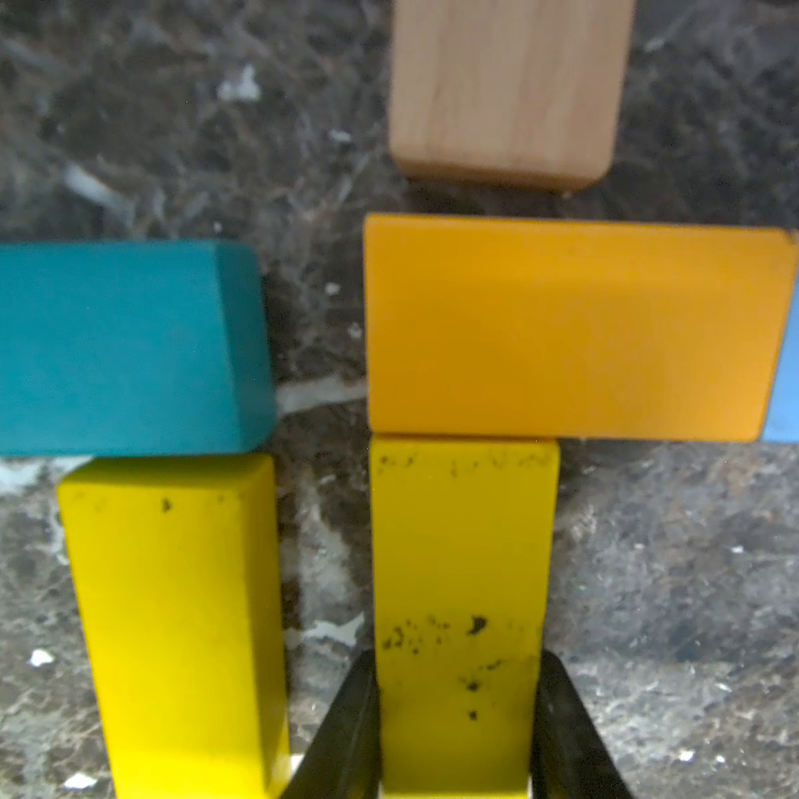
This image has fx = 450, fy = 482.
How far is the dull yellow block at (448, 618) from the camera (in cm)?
7.5
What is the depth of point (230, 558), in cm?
7.4
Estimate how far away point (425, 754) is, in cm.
6.5
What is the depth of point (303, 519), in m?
0.087
